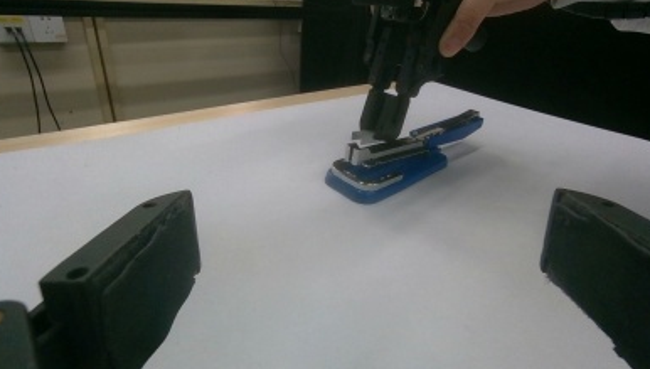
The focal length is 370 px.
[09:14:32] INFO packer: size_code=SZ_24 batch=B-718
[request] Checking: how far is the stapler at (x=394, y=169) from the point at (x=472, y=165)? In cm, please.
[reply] about 11.2 centimeters
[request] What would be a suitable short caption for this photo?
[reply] A black gripper device touches a stapler on a white tabletop as a hand reaches in from above.
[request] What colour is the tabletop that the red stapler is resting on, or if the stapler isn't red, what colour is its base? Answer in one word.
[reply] Blue
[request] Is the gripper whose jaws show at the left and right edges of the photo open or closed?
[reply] It is open
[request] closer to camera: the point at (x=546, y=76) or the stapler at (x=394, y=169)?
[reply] the stapler at (x=394, y=169)
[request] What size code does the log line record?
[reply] SZ_24
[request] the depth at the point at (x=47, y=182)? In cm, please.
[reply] about 30.3 centimeters
